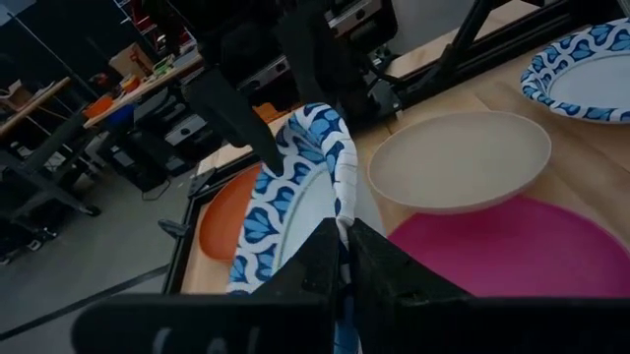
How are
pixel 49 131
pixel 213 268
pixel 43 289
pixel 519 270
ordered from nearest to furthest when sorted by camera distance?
pixel 519 270 → pixel 213 268 → pixel 43 289 → pixel 49 131

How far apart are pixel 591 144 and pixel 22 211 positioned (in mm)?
4194

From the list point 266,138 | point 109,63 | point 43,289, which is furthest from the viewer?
point 109,63

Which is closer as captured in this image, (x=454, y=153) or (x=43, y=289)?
(x=454, y=153)

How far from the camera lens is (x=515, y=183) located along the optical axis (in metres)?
0.33

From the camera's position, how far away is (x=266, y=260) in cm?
18.9

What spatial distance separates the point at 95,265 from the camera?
8.302 feet

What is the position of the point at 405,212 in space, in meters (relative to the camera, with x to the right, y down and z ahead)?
(0.110, 0.041, 0.399)

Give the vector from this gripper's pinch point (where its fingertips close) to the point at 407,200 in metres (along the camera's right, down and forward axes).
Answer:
(0.100, 0.005, 0.281)

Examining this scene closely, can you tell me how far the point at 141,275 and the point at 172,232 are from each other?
1.91 meters

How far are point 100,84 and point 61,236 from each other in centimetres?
164.5

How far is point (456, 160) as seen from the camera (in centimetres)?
41.7

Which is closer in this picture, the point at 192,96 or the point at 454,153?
the point at 192,96

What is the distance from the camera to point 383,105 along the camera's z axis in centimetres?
54.0

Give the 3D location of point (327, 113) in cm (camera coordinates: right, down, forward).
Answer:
(0.5, -3.0, 14.4)

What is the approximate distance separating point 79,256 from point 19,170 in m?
0.98

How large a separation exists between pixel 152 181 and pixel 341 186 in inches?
130.62

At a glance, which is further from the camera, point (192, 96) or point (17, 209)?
point (17, 209)

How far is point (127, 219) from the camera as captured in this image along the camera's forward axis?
2834 mm

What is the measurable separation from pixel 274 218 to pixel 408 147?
1.005ft

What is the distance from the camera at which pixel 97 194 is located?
358.3 centimetres

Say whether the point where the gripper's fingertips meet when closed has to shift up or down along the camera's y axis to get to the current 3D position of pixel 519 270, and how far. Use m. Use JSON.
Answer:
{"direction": "down", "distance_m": 0.062}

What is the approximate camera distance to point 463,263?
309mm

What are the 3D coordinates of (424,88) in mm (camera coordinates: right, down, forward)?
(179, -152, 527)

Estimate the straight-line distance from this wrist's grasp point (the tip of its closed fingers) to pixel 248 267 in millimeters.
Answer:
102

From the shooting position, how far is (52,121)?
3425mm

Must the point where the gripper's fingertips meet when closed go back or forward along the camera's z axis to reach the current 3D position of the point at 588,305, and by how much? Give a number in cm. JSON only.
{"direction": "back", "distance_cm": 7.5}
